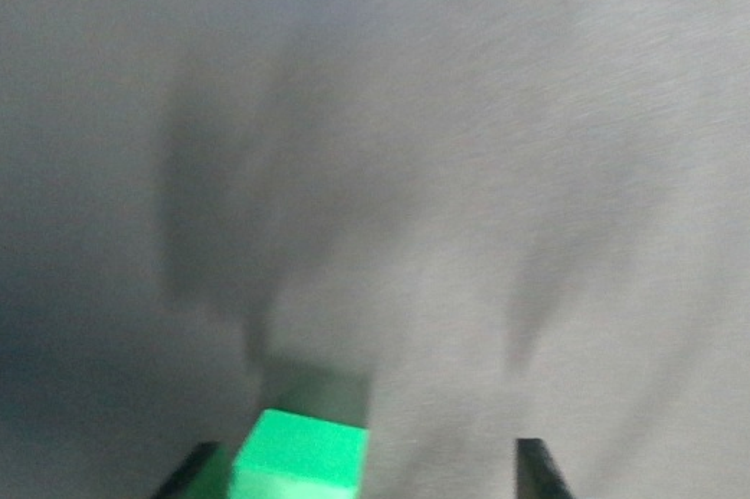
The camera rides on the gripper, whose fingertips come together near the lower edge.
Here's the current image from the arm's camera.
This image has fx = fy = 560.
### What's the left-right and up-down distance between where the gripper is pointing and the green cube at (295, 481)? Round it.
Approximately 2cm left and 0cm up.

